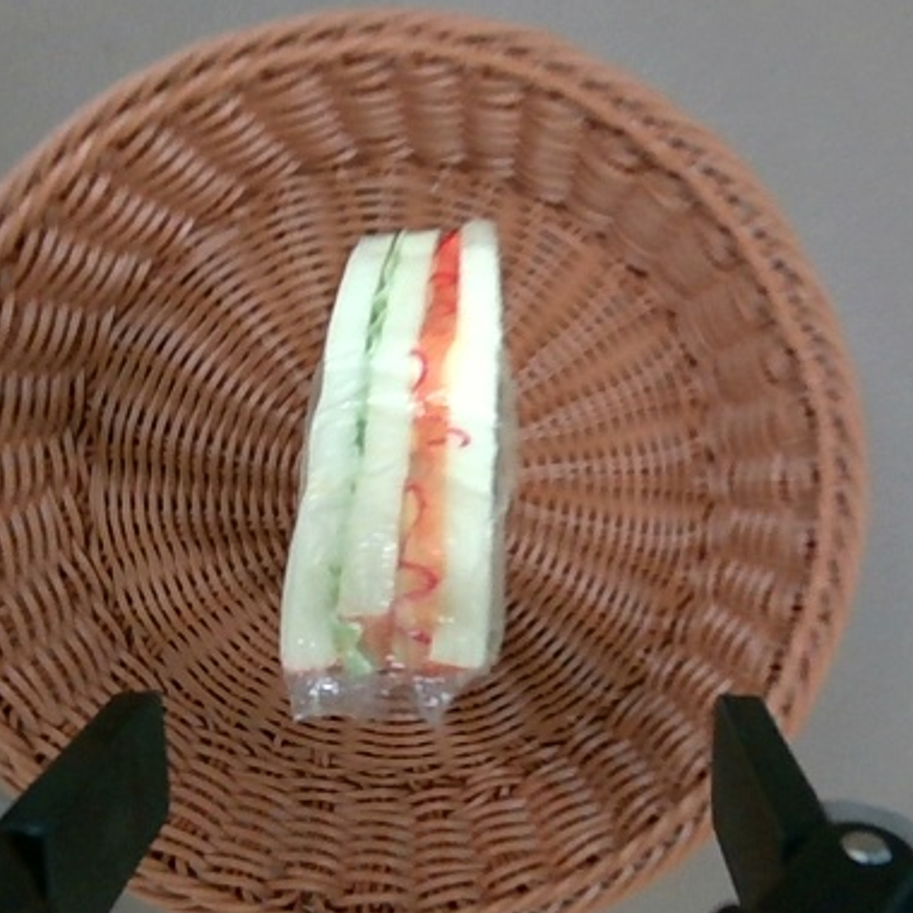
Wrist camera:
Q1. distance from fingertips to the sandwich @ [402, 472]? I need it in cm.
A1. About 8.4 centimetres

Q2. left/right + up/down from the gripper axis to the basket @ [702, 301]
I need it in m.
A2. Right: 0.075 metres, up: 0.064 metres

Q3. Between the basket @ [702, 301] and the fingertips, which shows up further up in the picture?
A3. The basket @ [702, 301]

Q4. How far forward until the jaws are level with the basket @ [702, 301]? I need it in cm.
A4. About 15.7 centimetres

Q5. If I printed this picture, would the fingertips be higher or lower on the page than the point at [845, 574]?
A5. Lower

